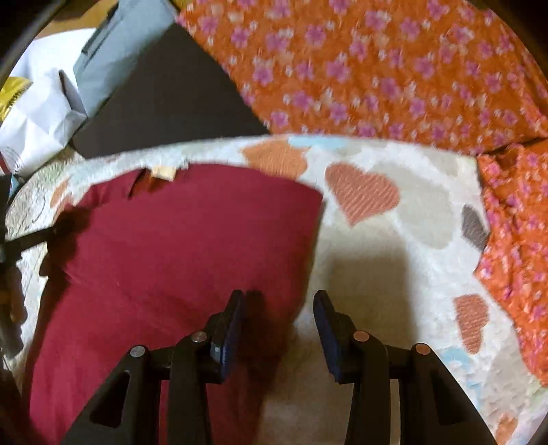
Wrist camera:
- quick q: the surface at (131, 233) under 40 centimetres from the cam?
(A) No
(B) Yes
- B
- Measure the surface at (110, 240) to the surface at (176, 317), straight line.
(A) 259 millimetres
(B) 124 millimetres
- B
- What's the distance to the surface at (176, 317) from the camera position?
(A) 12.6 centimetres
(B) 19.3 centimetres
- A
